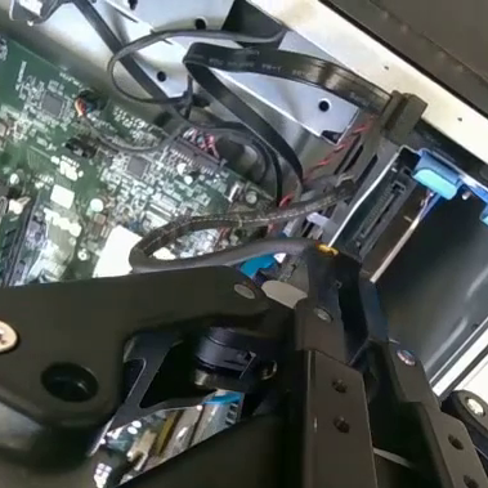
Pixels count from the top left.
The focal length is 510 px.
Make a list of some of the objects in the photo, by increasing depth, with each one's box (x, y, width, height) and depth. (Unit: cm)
black ribbon cable: [184, 42, 205, 138], 17.7 cm
blue plastic latch: [413, 152, 48, 48], 17.8 cm

